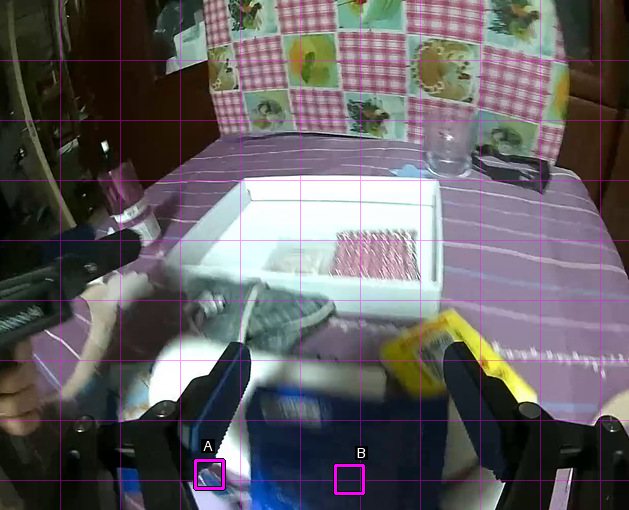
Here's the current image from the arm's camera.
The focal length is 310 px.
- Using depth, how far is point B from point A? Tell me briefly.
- Close to 109 mm.
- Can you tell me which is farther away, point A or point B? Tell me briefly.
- Point A is more distant.
